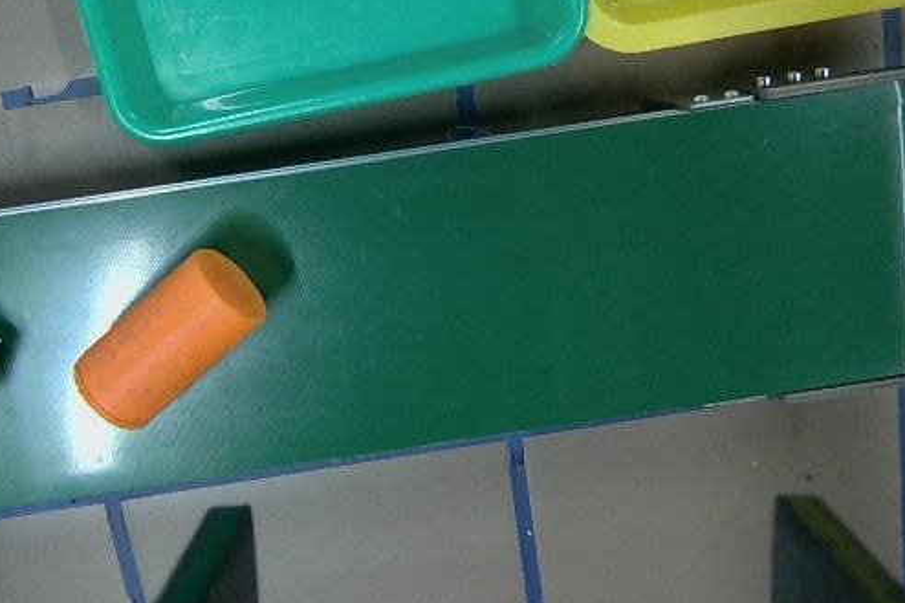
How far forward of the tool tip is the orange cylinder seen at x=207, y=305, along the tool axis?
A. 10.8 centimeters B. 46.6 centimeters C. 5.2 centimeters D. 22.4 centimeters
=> D
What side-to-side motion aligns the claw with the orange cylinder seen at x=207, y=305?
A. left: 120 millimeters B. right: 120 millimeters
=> A
